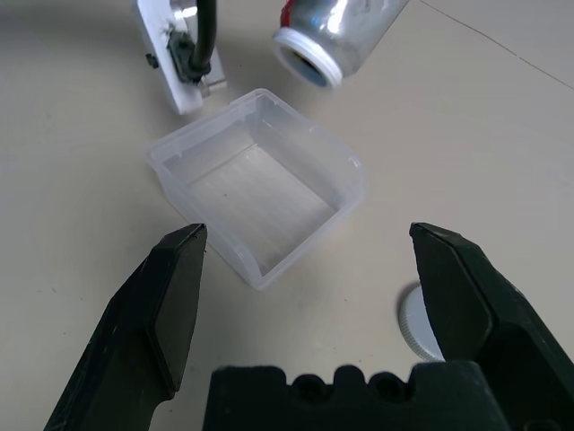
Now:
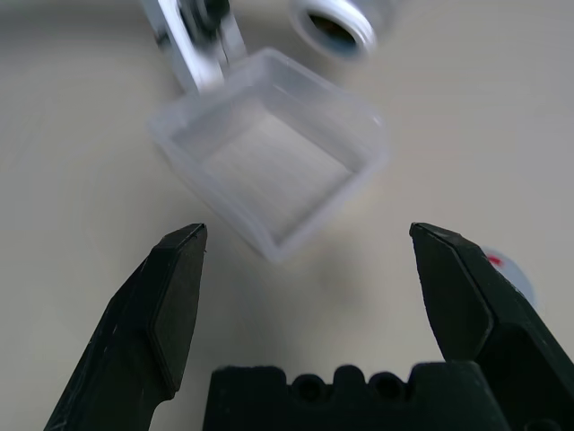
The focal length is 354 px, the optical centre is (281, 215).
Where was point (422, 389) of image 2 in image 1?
on the gripper
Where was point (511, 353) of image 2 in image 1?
on the gripper
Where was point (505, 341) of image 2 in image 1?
on the gripper
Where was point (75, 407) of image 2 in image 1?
on the gripper
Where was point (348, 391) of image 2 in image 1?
on the gripper
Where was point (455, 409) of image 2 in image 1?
on the gripper
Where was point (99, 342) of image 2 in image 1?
on the gripper
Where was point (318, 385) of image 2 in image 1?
on the gripper
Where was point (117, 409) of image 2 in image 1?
on the gripper
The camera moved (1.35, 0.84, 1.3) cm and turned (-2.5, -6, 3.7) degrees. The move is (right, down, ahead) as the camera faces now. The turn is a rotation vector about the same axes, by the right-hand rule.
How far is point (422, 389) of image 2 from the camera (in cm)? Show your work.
Match in image 1: it moves with the camera, so can't triangulate
Depth by eye ≈ 5.8 cm
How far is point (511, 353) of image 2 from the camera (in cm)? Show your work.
Match in image 1: it moves with the camera, so can't triangulate
Depth by eye ≈ 7.3 cm
